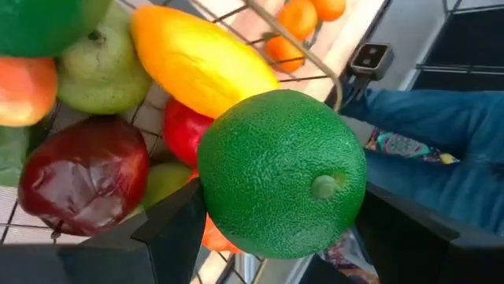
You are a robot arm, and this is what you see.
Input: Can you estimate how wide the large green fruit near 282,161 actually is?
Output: 5.8 centimeters
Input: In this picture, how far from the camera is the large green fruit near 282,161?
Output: 7.9 centimeters
